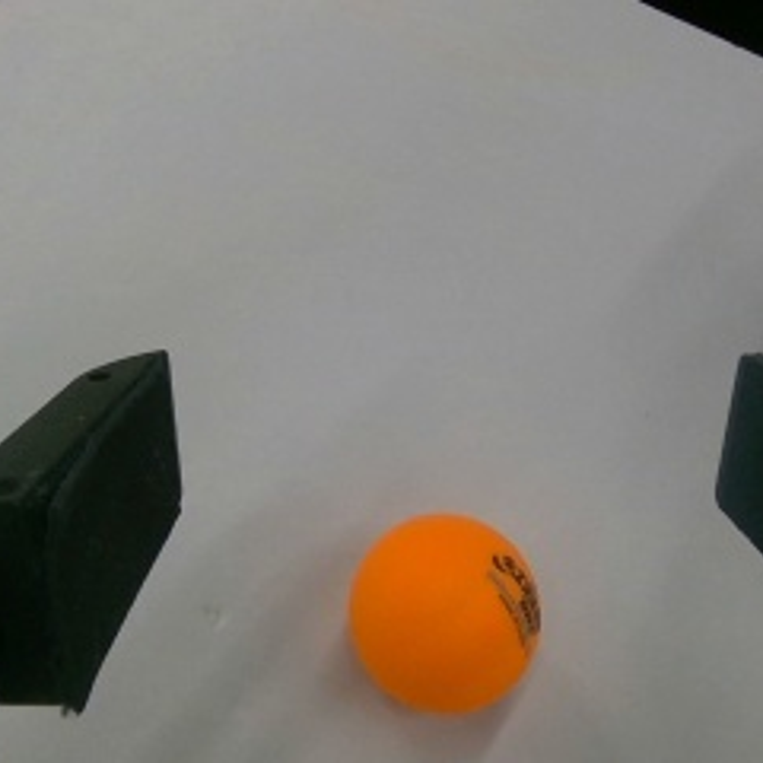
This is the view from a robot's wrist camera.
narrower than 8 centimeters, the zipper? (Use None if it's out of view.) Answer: None
